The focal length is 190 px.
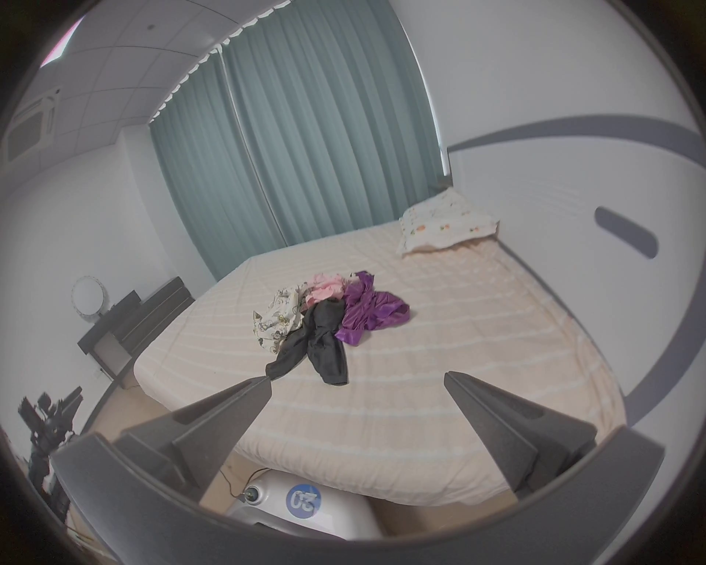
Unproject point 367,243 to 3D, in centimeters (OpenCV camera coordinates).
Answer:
(8.8, -23.3, 113.4)

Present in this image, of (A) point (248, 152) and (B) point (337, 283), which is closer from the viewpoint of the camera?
(B) point (337, 283)

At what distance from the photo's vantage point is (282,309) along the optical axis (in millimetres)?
584

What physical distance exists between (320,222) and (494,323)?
1.764m

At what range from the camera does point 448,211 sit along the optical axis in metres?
0.877

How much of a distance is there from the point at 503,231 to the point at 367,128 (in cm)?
138.4

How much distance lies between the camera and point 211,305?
1.066 meters

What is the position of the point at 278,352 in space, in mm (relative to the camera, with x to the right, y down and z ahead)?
(-215, 204, 516)

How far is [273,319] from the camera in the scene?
582 millimetres

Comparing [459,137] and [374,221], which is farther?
[374,221]

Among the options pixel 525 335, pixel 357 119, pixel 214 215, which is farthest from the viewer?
pixel 214 215

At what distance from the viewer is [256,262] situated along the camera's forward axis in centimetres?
159.5

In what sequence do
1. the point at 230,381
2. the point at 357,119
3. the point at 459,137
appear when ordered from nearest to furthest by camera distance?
the point at 230,381 → the point at 459,137 → the point at 357,119

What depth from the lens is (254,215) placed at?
195.3 cm

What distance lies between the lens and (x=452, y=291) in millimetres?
555

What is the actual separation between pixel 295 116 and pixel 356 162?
71.1cm

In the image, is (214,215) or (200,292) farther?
(200,292)

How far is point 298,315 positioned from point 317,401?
0.281 metres

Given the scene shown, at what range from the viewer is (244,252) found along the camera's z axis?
228.7cm

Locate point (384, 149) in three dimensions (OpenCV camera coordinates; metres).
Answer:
(0.271, -1.124, 1.409)

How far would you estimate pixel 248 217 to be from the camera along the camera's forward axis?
1.990 meters

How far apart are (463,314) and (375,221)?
1.471m

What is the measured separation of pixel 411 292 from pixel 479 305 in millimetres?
217
